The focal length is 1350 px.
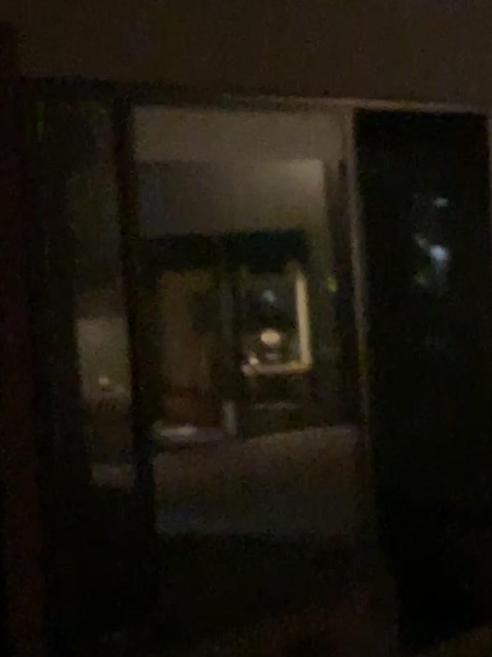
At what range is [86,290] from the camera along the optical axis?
4.37 metres

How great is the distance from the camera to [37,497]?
4243 mm

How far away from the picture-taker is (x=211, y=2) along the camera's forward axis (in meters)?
4.77

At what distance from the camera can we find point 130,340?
452cm
